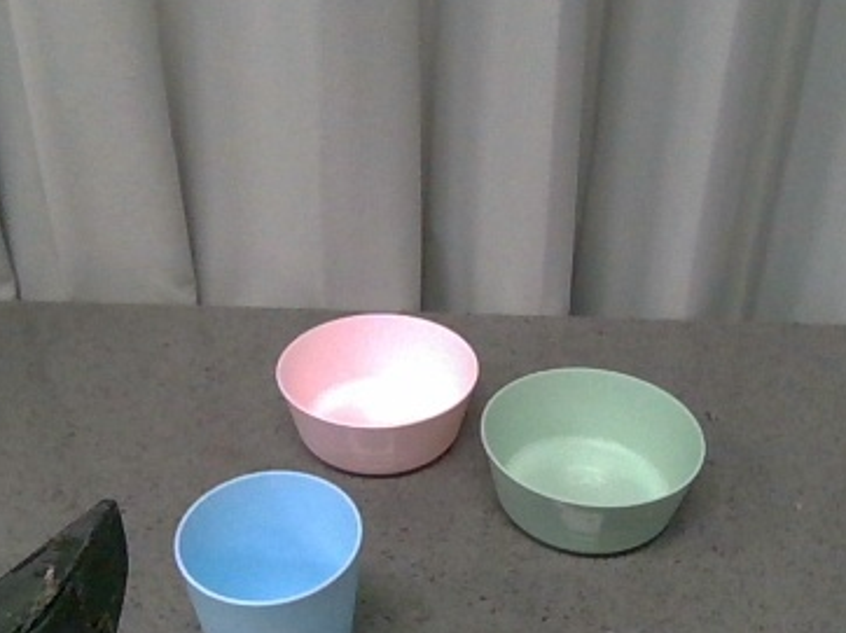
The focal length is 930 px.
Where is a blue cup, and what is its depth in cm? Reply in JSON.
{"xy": [267, 540], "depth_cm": 42.6}
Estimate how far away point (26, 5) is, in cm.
57.6
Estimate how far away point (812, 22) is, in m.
0.635
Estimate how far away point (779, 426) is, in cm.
58.4
